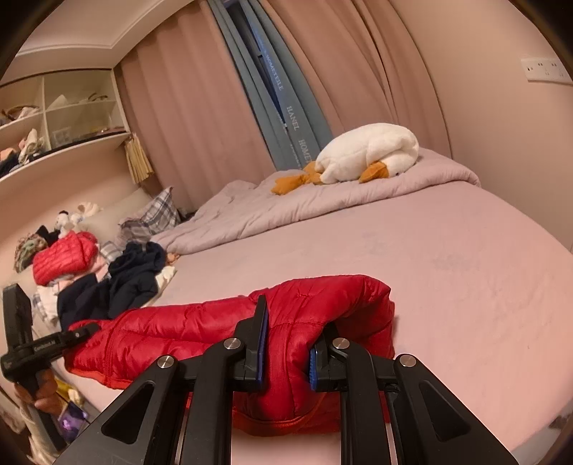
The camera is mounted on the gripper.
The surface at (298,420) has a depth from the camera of 6.8 cm.
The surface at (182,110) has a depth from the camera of 136.8 cm.
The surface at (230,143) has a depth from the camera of 148.6 cm.
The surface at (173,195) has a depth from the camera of 174.0 cm.
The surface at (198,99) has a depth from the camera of 131.8 cm.
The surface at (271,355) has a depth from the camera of 7.9 cm.
